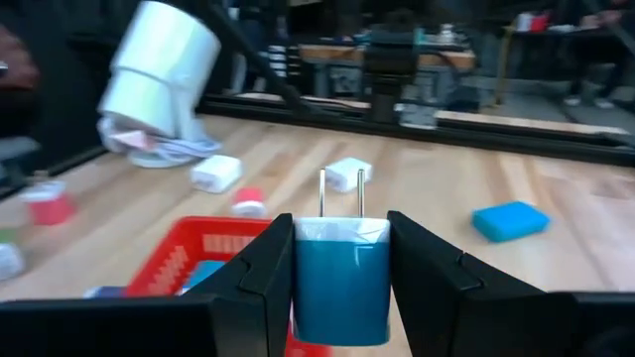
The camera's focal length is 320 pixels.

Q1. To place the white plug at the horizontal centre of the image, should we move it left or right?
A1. Right

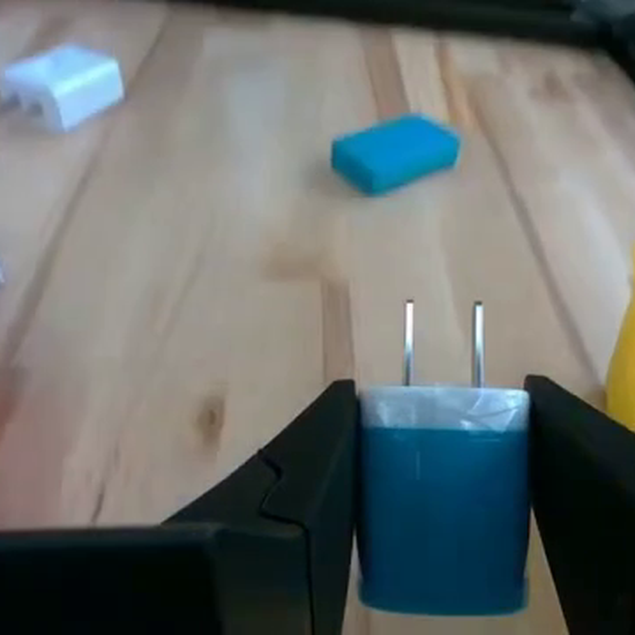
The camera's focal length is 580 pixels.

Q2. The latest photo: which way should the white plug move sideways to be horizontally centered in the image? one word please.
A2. Right

